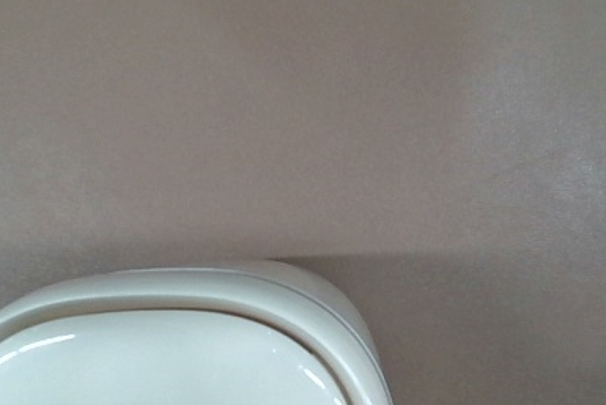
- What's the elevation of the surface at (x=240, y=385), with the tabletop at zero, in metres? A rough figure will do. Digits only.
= 0.14
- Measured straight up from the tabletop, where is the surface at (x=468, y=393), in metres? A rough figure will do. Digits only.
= 0.00
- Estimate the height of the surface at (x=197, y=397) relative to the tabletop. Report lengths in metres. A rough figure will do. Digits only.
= 0.14
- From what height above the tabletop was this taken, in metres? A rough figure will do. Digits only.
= 0.29
